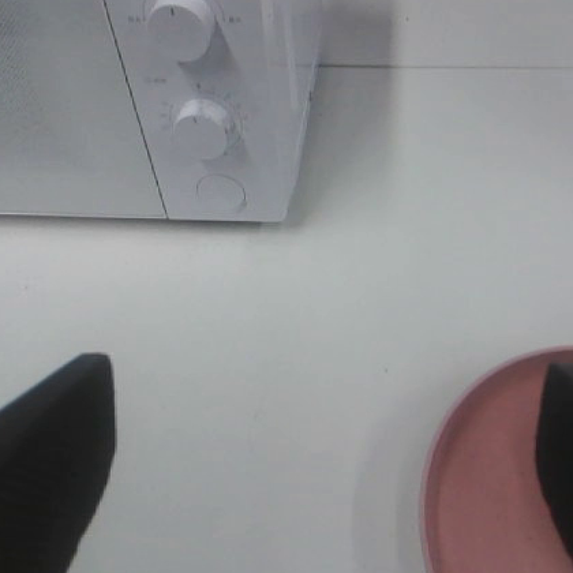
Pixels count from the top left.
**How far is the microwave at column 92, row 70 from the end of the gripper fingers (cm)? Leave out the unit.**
37.1

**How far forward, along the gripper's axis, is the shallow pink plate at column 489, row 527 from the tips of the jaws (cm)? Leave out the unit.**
18.2

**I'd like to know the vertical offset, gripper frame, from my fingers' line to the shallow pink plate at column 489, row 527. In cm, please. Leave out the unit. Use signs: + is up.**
-20.6

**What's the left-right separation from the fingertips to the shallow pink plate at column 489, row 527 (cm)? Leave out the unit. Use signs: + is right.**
8.6

